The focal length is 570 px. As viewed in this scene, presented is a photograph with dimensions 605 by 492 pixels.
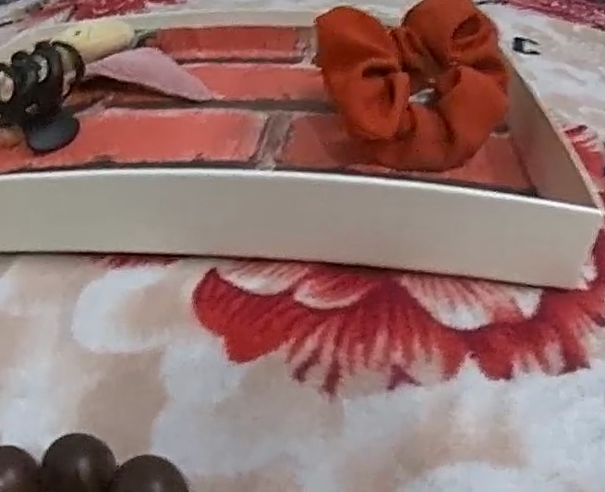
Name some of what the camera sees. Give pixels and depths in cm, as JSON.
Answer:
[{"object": "rust-red scrunchie", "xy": [416, 74], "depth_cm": 24.0}, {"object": "cream box", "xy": [203, 222], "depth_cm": 18.4}]

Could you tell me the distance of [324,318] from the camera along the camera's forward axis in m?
0.172

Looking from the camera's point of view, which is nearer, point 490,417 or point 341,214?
point 490,417

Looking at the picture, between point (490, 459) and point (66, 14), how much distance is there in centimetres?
62.4

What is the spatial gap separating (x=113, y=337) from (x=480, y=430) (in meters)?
0.113

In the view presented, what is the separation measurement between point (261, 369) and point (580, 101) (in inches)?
11.97

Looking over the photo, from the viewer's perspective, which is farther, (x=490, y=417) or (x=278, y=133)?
(x=278, y=133)

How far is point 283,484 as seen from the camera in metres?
0.127

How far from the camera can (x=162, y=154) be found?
0.834 ft

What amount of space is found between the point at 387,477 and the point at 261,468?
31 millimetres

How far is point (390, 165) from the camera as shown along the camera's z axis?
24.2 cm

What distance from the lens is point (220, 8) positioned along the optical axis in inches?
20.16

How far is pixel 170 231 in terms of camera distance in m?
0.188

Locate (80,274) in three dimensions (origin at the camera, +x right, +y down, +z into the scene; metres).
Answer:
(-0.080, 0.007, 0.195)

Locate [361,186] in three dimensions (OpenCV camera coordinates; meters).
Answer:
(0.017, -0.018, 0.170)

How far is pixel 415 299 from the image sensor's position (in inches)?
7.13

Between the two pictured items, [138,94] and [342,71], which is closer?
[342,71]

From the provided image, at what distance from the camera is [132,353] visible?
0.164 m
